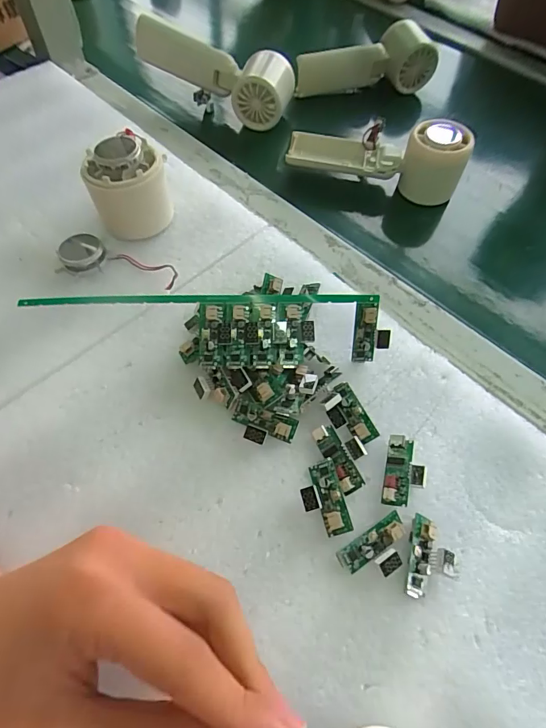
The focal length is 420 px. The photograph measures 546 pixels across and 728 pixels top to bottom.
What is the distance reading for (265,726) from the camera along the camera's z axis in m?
0.139

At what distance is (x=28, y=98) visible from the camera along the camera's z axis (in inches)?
16.35

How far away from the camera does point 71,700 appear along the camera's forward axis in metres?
0.139

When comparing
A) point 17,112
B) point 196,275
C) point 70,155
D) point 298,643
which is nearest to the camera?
point 298,643

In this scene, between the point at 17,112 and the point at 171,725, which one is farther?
the point at 17,112

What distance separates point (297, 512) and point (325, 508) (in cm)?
1.5

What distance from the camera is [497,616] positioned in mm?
211

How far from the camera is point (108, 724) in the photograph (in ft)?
0.461

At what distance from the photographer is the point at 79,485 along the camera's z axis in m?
0.231

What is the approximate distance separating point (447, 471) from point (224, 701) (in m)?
0.165

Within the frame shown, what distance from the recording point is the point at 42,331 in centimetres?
27.4

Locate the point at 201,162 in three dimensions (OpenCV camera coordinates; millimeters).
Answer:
(-70, -198, 414)

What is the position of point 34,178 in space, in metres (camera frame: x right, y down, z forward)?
(-0.200, -0.155, 0.352)

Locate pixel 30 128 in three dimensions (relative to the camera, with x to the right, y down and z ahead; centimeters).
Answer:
(-22.7, -22.0, 39.3)

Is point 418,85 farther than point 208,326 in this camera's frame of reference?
Yes

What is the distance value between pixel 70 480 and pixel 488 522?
0.761ft

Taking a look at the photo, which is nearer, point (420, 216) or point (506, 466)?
point (506, 466)

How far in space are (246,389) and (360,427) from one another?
2.74 inches

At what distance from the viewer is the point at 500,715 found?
0.191 metres

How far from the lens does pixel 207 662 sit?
144 mm

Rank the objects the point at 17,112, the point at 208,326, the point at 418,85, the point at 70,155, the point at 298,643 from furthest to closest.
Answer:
the point at 418,85 → the point at 17,112 → the point at 70,155 → the point at 208,326 → the point at 298,643

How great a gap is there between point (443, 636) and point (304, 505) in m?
0.089

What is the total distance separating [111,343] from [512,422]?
0.258 metres
